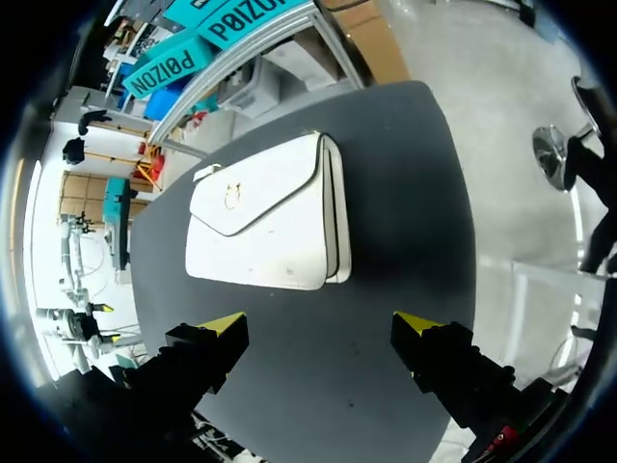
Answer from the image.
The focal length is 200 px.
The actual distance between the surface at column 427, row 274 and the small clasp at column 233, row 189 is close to 0.198 metres.
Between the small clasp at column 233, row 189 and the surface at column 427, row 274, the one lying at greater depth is the small clasp at column 233, row 189.
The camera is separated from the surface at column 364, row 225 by 0.187 metres.
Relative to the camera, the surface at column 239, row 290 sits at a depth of 0.261 metres.
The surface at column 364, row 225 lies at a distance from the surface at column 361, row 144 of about 0.084 metres.
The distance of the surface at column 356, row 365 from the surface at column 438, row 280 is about 0.119 metres.
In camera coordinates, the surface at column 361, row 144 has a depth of 0.190 metres.
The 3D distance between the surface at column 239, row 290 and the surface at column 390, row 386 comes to 0.225 metres.
